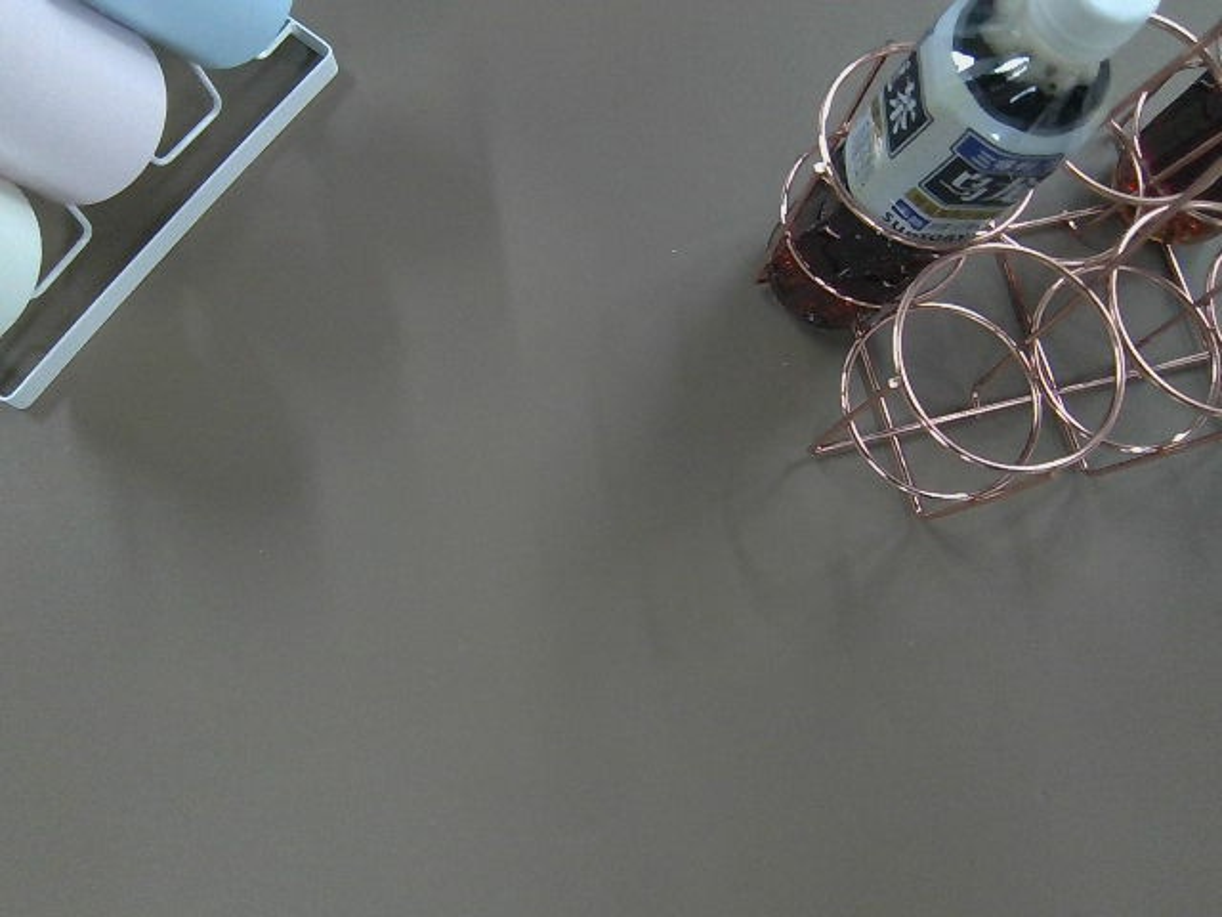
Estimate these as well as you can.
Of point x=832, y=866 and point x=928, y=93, point x=832, y=866 is lower.
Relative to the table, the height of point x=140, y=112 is 94 mm.
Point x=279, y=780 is 0 mm above the table.
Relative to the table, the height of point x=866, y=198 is 117 mm.
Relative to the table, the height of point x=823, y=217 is 79 mm.
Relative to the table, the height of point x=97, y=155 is 94 mm.
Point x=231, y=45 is 82 mm above the table.
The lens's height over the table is 407 mm.
